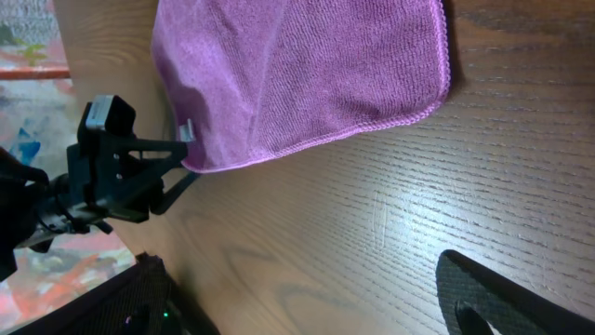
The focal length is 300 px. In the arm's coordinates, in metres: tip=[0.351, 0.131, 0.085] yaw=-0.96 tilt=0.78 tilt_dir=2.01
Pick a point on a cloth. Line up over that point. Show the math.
Cloth: pixel (292, 73)
Spot straight below the gripper: (424, 191)
Offset right in the picture: about -0.099 m
Offset up in the picture: about 0.059 m
Picture right, in the arm's axes = (cos(yaw), sin(yaw)) = (cos(-0.96), sin(-0.96)) = (0.574, -0.819)
Picture up, in the arm's axes = (-sin(yaw), cos(yaw)) = (0.819, 0.574)
Move = offset right * picture right + offset up * picture up = -0.099 * (0.574, -0.819) + 0.059 * (0.819, 0.574) = (-0.009, 0.115) m
Target = tip + move = (0.351, 0.131) + (-0.009, 0.115) = (0.342, 0.246) m
Distance to move = sqrt((-0.009)^2 + 0.115^2) = 0.115 m
Lined up to begin with (within 0.02 m)? 0.115 >= 0.02, so no
